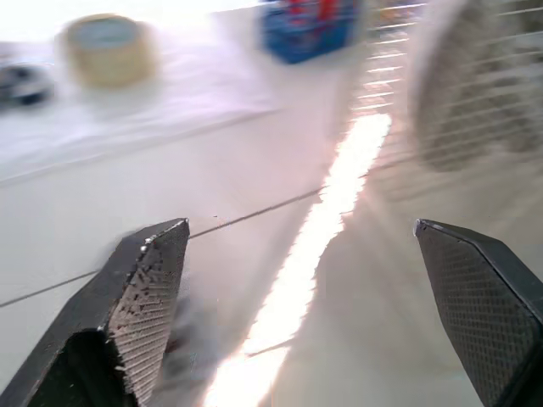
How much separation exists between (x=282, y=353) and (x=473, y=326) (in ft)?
0.546

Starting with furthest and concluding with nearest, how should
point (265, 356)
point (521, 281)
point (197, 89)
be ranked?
point (197, 89), point (265, 356), point (521, 281)

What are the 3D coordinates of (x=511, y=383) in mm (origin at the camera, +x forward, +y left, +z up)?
(62, -45, -34)

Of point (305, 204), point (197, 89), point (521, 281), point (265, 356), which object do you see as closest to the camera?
point (521, 281)

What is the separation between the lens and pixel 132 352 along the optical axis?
0.211 ft

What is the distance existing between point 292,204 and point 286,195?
0.012m

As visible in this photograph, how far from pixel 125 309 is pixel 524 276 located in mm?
77

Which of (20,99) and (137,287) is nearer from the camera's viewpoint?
(137,287)

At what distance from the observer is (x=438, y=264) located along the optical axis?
0.299 ft

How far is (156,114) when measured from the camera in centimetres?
36.8

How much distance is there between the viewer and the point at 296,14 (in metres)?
0.431

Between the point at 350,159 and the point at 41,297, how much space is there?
0.941ft

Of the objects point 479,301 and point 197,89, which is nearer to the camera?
point 479,301

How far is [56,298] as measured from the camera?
0.237 m

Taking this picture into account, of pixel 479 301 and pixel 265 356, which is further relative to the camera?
pixel 265 356

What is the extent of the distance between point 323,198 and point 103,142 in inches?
8.91

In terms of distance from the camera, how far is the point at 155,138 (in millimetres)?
343

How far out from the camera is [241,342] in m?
0.222

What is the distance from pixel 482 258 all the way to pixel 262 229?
218 mm

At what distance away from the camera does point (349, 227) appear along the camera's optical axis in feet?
0.939

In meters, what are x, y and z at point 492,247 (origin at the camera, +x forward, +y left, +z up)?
(0.073, -0.049, -0.010)

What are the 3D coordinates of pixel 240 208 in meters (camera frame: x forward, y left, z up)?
(0.296, 0.027, -0.005)

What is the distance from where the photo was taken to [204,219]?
286mm
